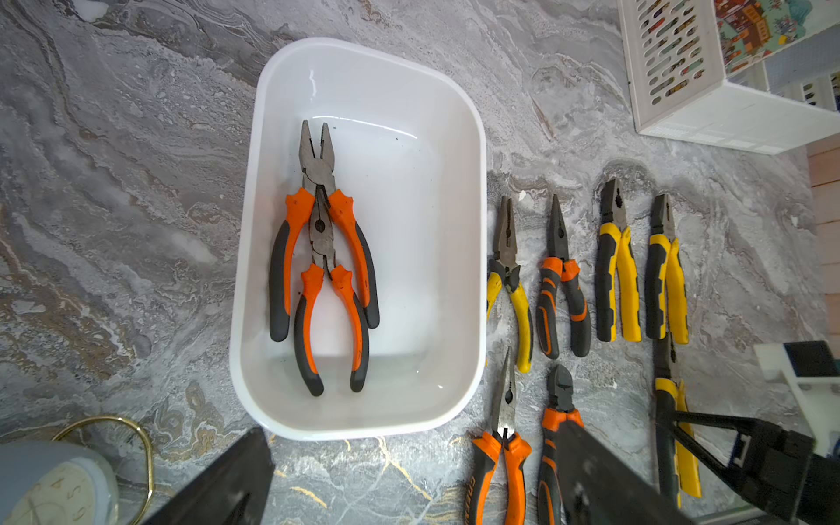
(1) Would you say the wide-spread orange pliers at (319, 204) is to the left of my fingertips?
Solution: yep
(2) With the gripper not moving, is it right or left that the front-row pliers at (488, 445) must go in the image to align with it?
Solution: left
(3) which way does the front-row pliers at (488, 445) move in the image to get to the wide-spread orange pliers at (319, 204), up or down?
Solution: up
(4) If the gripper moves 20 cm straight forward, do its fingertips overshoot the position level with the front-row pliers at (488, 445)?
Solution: yep
